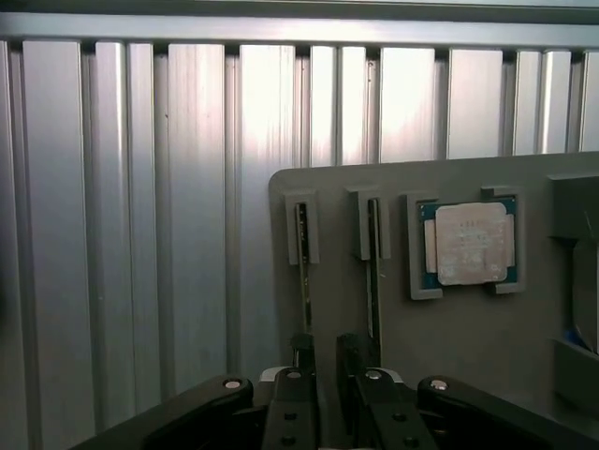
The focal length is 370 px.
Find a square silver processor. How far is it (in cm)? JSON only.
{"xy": [471, 252], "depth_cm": 19.6}
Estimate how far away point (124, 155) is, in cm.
21.0
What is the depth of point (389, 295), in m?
0.208
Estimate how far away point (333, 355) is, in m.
0.209
